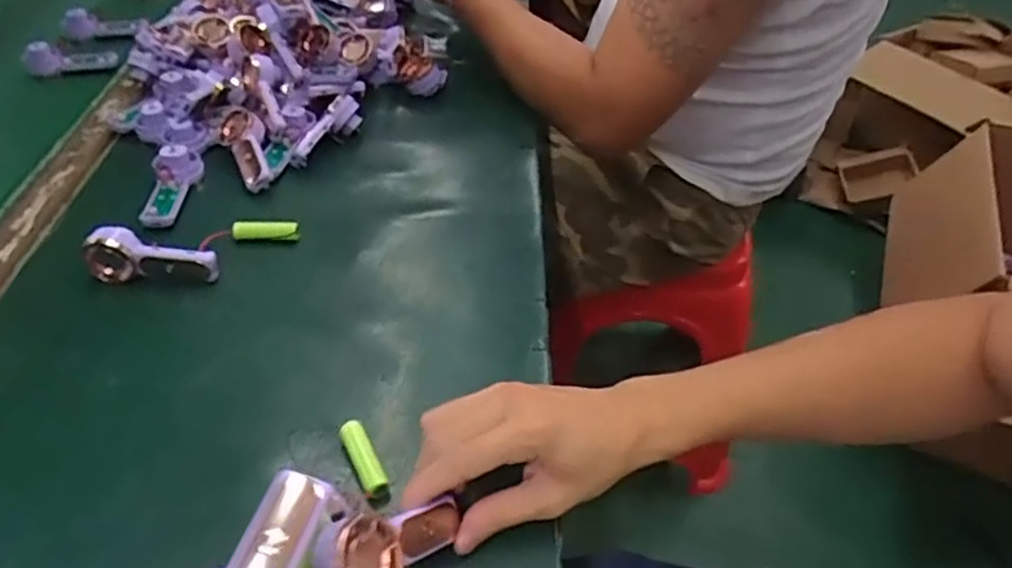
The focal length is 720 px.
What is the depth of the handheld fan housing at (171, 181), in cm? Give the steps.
Opposite edges: (182, 144), (161, 228)
True span ≈ 7.3 cm
Span in pixels = √((182 − 161)² + (228 − 144)²) = 87 px
Depth = focal length × true span / span in pixels = 720 × 7.3 / 87 = 60.4 cm
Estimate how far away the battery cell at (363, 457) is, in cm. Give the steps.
Opposite edges: (346, 421), (379, 491)
True span ≈ 4.7 cm
Span in pixels = √((379 − 346)² + (491 − 421)²) = 77 px
Depth = focal length × true span / span in pixels = 720 × 4.7 / 77 = 43.9 cm
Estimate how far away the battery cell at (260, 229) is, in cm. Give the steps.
Opposite edges: (231, 230), (298, 230)
True span ≈ 5.4 cm
Span in pixels = 298 − 231 = 67 px
Depth = focal length × true span / span in pixels = 720 × 5.4 / 67 = 58.0 cm
